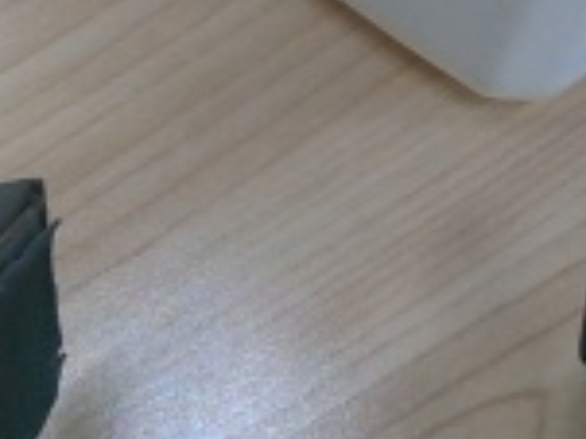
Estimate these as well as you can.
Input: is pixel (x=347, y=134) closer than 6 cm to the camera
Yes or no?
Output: No
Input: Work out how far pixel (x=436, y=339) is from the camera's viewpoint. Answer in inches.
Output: About 5.2 in.
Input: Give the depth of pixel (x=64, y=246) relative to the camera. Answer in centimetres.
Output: Somewhere near 13.6 cm.
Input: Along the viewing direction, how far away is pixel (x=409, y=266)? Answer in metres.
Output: Looks like 0.138 m.
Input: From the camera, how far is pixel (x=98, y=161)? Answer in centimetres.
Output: Pixel (x=98, y=161) sits about 14.5 cm away.
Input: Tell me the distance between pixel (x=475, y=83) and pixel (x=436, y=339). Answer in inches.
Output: ~1.9 in
